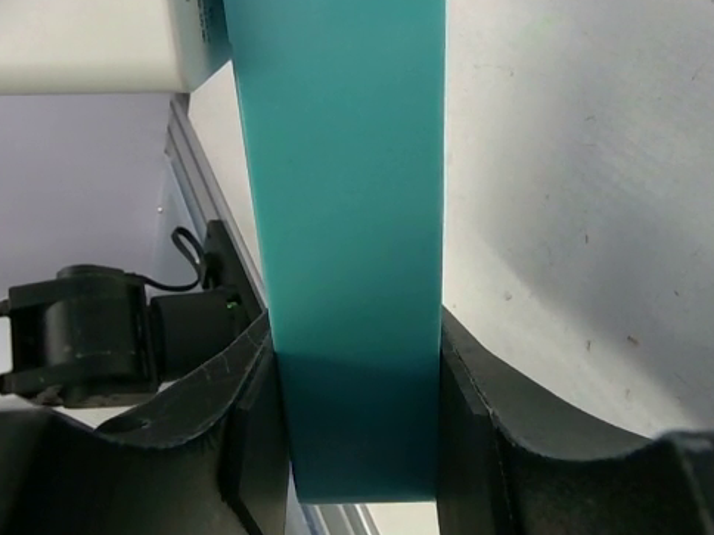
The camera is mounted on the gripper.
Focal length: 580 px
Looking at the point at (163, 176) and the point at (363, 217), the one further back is the point at (163, 176).
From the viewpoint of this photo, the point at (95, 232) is 67.7 cm away.
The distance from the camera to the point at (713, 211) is 14.3 cm.
